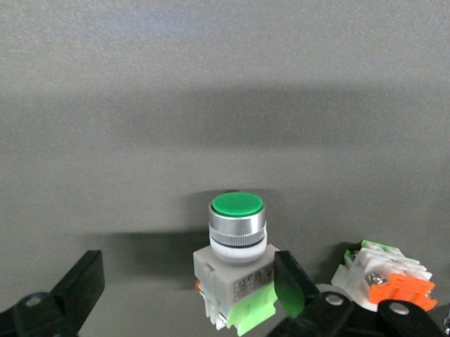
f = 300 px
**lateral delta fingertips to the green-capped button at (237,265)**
right by 0.024 meters

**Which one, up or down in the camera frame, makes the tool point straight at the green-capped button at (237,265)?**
up

